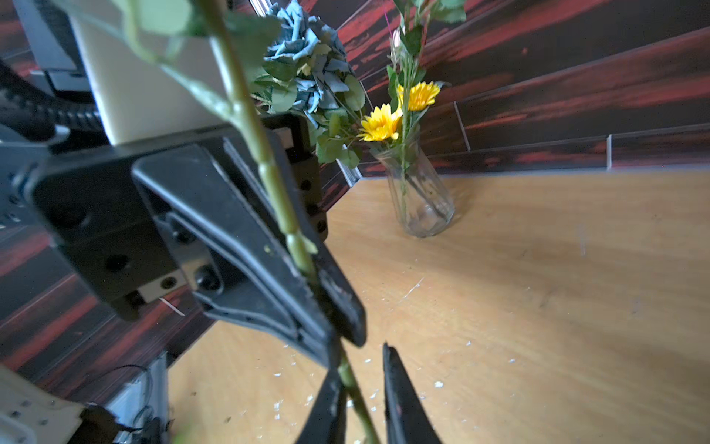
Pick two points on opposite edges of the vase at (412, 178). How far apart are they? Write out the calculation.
Real size ≈ 17.5 cm
Opposite edges: (399, 143), (434, 234)
Apparent size = √((434 - 399)² + (234 - 143)²) = 97 px
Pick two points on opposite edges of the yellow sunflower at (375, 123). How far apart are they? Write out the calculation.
Real size ≈ 6.3 cm
Opposite edges: (361, 123), (399, 123)
Apparent size = 399 - 361 = 38 px
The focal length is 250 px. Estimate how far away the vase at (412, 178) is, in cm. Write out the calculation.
Distance from the camera = focal length · real size / apparent size = 250 · 17.5 / 97 = 45.1 cm
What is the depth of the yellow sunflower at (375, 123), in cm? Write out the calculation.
Distance from the camera = focal length · real size / apparent size = 250 · 6.3 / 38 = 41.4 cm
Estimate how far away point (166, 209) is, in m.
0.09
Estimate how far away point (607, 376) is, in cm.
22.3
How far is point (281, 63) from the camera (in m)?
0.30
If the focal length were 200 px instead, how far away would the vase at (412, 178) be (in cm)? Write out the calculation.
Distance from the camera = focal length · real size / apparent size = 200 · 17.5 / 97 = 36.1 cm
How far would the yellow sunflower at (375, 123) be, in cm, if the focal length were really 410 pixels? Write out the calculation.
Distance from the camera = focal length · real size / apparent size = 410 · 6.3 / 38 = 68.0 cm
